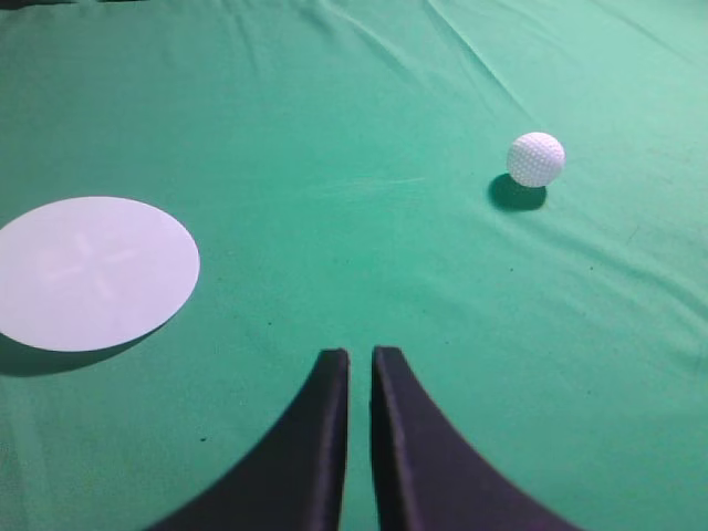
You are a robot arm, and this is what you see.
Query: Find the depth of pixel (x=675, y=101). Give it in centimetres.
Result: 51.3
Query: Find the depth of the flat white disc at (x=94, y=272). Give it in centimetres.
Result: 31.5
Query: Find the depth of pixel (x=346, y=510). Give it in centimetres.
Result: 24.1
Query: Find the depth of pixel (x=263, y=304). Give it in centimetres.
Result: 31.6
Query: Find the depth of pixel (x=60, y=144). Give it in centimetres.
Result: 40.7
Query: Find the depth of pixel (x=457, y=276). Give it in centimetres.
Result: 34.2
